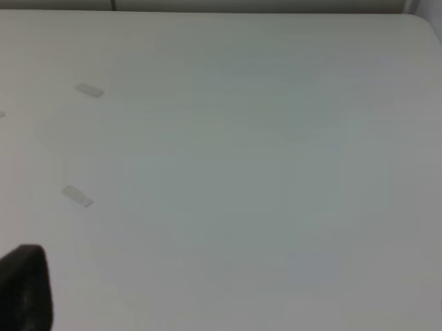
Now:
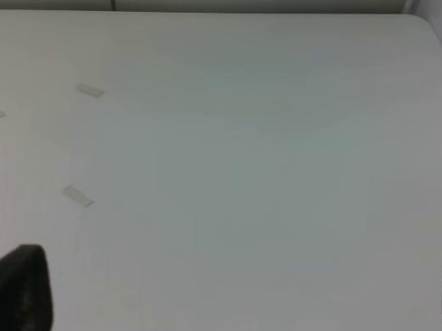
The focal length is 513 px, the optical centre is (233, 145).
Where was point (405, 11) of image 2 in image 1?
[405, 11]
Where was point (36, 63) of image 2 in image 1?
[36, 63]
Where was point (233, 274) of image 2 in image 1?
[233, 275]
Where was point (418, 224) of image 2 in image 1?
[418, 224]
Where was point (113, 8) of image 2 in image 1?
[113, 7]
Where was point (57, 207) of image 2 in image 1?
[57, 207]
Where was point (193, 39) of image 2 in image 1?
[193, 39]
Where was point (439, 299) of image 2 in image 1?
[439, 299]
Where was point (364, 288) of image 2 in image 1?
[364, 289]
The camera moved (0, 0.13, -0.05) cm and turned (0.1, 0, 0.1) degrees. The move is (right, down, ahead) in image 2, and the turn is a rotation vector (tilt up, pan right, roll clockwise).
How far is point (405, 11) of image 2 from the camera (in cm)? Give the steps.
Same point in image 1: (405, 11)
Lens distortion: small
Without the rotation = (405, 11) rotated by (-0.1, 0, -0.1) degrees = (405, 12)
Parallax in y = 12 - 11 = 1 px, too small to triangulate
Depth by eye ≈ 73.7 cm
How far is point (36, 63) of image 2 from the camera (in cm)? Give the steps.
Same point in image 1: (36, 63)
Lens distortion: small
Without the rotation = (36, 63) rotated by (-0.1, 0, -0.1) degrees = (36, 64)
Parallax in y = 64 - 63 = 1 px, too small to triangulate
Depth by eye ≈ 58.6 cm
